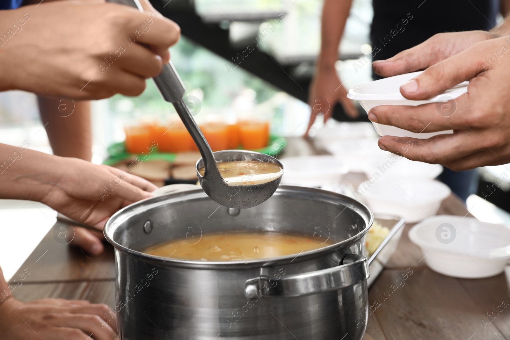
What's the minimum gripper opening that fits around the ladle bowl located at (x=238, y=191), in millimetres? Somewhere near 88 millimeters.
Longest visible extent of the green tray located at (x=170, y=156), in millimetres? Estimated 372 millimeters.
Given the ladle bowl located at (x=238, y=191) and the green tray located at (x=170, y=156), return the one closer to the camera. Looks like the ladle bowl.
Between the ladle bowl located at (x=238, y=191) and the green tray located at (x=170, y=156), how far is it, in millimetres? 582 millimeters
